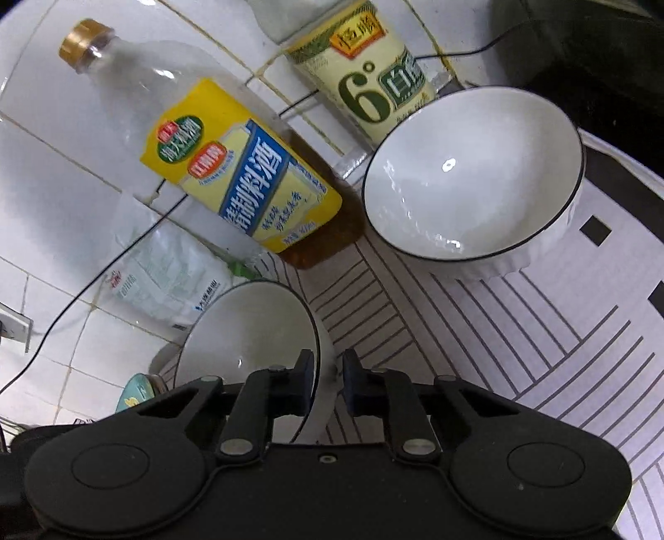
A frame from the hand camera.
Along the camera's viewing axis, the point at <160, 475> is four centimetres out.
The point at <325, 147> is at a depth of twenty-six centimetres.
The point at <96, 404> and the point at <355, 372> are fifty-three centimetres apart.
